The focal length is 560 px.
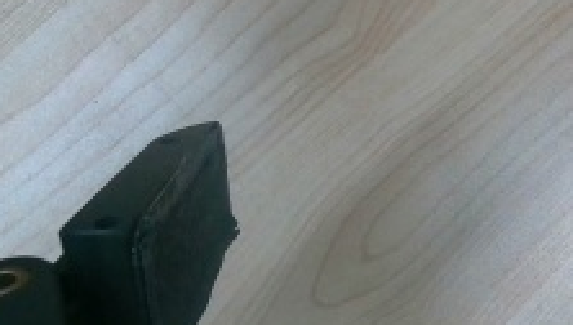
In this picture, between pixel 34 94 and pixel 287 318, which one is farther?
pixel 34 94

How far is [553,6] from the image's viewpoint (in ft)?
0.583

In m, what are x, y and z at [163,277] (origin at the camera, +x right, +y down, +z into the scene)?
(-0.017, 0.016, 0.082)

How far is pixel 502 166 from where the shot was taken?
0.173m

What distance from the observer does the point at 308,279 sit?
177 millimetres

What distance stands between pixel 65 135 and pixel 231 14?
6.6cm

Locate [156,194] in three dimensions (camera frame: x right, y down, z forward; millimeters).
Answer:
(-18, 5, 85)

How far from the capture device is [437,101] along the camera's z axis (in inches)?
7.04

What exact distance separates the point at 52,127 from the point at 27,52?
0.088 feet

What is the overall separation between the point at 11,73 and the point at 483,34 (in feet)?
0.511

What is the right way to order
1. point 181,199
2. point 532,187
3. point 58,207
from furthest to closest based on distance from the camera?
point 58,207 → point 532,187 → point 181,199

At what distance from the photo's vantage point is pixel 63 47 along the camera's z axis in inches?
7.82

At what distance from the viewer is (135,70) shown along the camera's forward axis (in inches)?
7.64

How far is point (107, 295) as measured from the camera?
0.078m

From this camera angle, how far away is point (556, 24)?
17.7 cm

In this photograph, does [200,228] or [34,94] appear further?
[34,94]

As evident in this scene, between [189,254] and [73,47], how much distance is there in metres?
0.130

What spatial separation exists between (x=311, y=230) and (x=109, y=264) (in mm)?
107

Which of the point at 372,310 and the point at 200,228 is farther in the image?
the point at 372,310

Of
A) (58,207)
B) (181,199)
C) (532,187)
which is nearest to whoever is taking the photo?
(181,199)

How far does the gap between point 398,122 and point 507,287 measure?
0.063m

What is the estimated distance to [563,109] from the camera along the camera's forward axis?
0.173 metres

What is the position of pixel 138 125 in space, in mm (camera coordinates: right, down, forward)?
(-47, -12, 192)
